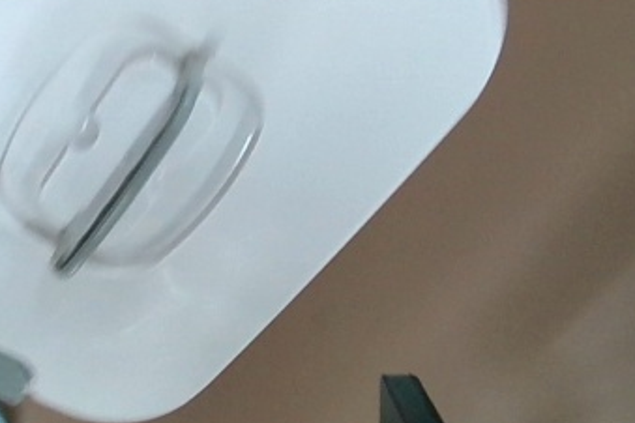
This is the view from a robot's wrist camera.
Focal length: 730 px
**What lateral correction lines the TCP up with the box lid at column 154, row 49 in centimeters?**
1.3 cm left

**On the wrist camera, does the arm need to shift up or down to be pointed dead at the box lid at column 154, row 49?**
up

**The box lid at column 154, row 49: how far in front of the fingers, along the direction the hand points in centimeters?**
approx. 15.8 cm

